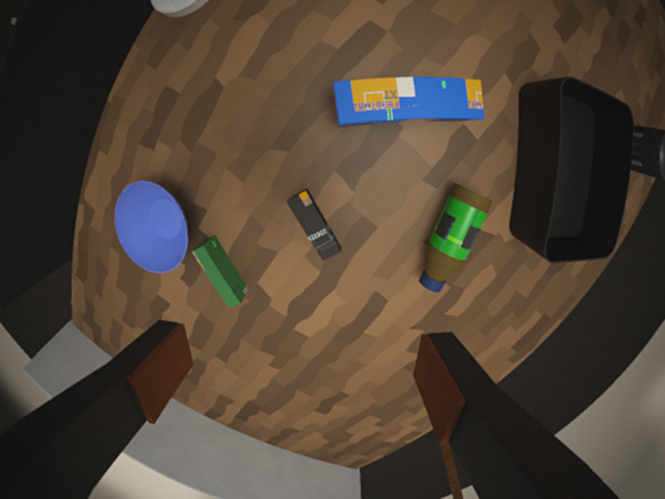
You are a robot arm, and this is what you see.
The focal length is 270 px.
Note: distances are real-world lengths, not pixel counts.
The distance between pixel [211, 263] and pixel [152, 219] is 11.2 cm.
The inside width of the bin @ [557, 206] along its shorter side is 15.3 cm.
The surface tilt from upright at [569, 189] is 90 degrees.
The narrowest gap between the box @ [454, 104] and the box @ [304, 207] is 7.4 cm.
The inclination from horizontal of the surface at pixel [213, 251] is 89 degrees.
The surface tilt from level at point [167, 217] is 0 degrees.
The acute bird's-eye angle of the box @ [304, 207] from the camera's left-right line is 61 degrees.
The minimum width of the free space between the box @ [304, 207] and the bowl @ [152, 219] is 11.3 cm.
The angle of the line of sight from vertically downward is 23 degrees.
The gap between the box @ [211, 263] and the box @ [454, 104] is 19.1 cm.
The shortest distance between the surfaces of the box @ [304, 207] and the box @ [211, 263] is 10.4 cm.
